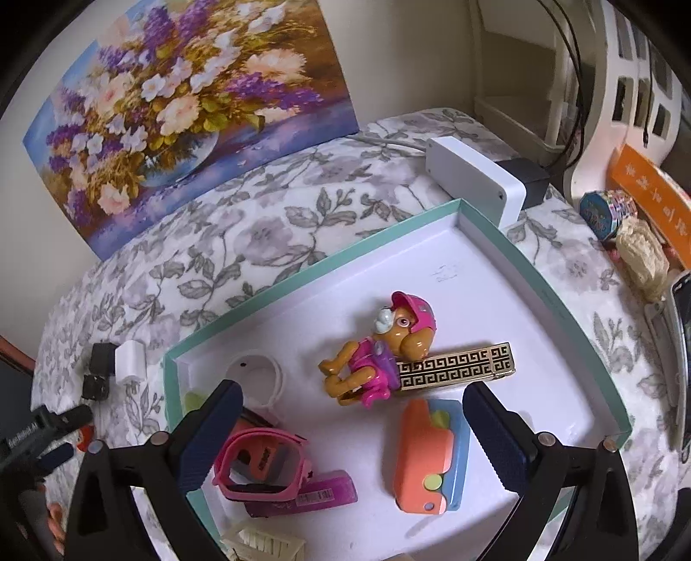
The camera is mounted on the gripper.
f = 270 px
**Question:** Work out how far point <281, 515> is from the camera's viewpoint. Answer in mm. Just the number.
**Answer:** 129

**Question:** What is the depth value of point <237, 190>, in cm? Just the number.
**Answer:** 33

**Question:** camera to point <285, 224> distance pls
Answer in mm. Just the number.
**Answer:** 268

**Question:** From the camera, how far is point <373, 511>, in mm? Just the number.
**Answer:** 129

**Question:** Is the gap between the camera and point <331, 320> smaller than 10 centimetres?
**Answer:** no

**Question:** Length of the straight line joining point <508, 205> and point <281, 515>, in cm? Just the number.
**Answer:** 28

